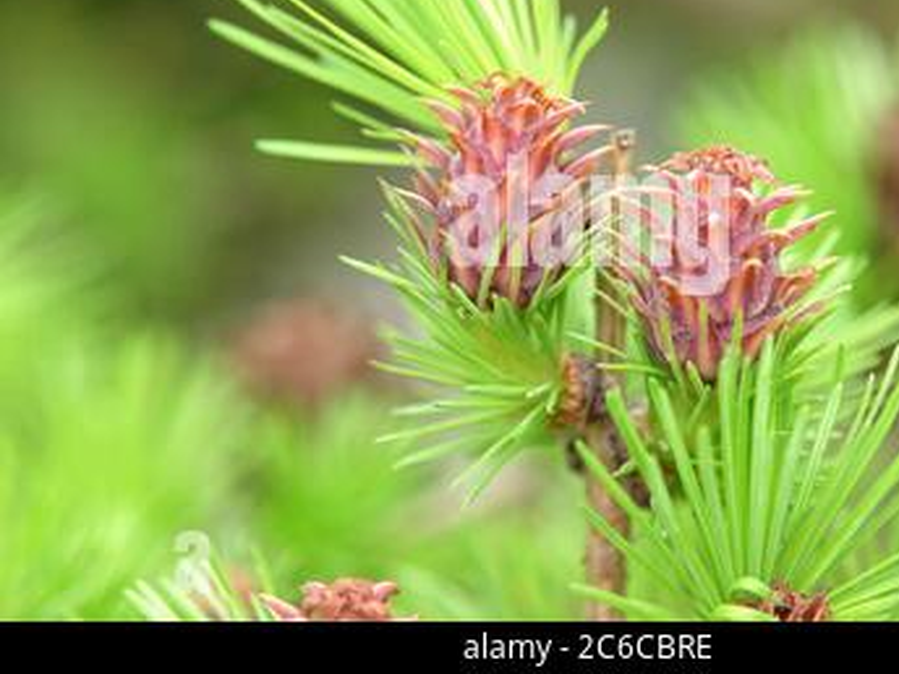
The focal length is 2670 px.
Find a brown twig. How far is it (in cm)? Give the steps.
Pixel: (604, 434)
Opposite edges: (599, 617), (620, 131)
Span in pixels = √((620 - 599)² + (617 - 131)²) = 486 px
Actual span ≈ 4.2 cm
Depth = focal length · actual span / span in pixels = 2670 · 4.2 / 486 = 23.1 cm
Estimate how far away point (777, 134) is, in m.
0.35
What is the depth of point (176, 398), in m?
0.33
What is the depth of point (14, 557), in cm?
25.8
